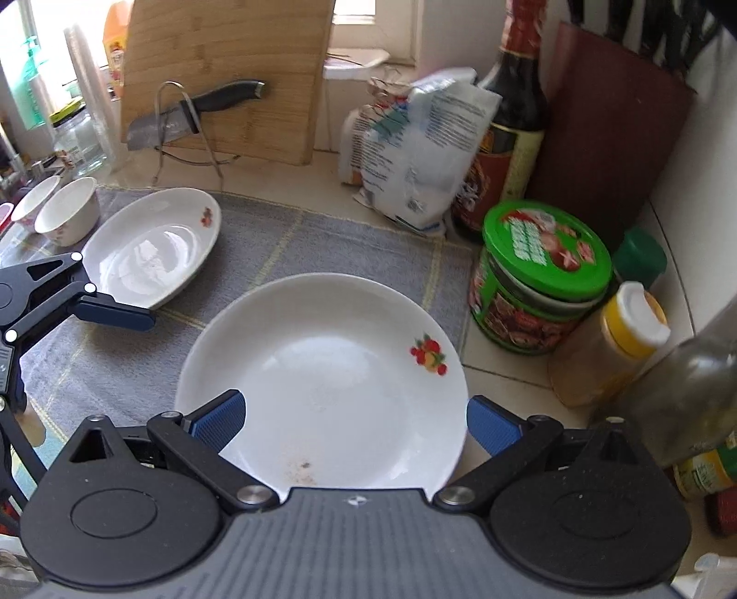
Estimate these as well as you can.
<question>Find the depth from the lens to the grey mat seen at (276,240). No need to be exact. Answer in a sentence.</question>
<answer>That's 32 centimeters.</answer>
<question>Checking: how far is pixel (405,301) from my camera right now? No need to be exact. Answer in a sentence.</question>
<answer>That's 22 centimeters.</answer>
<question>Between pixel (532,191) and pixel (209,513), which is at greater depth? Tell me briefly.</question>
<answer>Pixel (532,191), I'd say.</answer>
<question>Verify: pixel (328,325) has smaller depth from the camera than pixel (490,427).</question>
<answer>No.</answer>
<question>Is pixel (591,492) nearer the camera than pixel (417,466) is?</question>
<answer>Yes.</answer>
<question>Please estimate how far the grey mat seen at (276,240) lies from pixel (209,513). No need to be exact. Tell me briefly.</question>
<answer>30 centimeters</answer>
